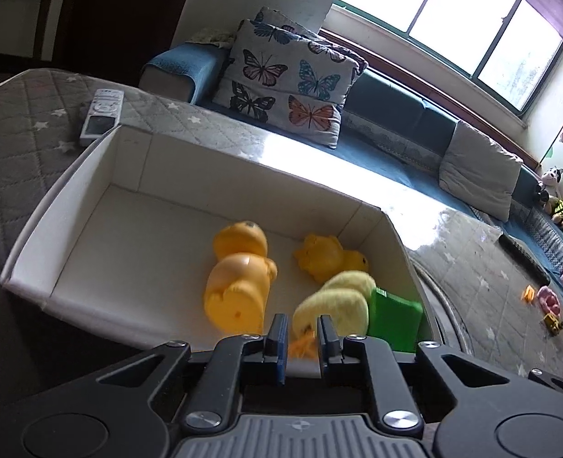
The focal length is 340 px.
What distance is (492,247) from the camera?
589 mm

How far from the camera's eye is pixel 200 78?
1163 mm

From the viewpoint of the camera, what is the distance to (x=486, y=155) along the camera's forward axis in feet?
5.80

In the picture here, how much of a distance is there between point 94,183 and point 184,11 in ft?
6.05

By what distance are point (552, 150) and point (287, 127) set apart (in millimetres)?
2226

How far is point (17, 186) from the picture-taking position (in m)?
0.26

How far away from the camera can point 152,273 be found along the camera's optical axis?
0.824ft

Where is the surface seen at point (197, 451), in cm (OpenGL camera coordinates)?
(-1.6, -3.9, -5.0)

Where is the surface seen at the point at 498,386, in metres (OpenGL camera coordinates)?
(0.051, -0.037, -0.061)

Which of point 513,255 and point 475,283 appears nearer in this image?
point 475,283

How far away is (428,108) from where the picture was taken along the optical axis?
1.76m

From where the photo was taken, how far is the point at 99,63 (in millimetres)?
1832

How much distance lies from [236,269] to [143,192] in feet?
0.49

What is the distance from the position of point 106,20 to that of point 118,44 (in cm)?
21.0

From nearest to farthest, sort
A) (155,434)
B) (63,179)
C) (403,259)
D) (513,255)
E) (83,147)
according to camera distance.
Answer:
(155,434) < (63,179) < (403,259) < (83,147) < (513,255)

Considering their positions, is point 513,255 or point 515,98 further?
point 515,98

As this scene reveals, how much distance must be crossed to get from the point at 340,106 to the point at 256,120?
0.42 m

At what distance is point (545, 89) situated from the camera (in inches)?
85.76

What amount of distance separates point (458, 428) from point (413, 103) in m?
1.99

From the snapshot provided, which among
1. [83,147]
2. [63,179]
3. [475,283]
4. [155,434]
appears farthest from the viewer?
[475,283]

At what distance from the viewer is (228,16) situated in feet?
5.26

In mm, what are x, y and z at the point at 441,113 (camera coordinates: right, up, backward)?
(938, 694, -1776)

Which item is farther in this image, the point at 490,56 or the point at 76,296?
the point at 490,56
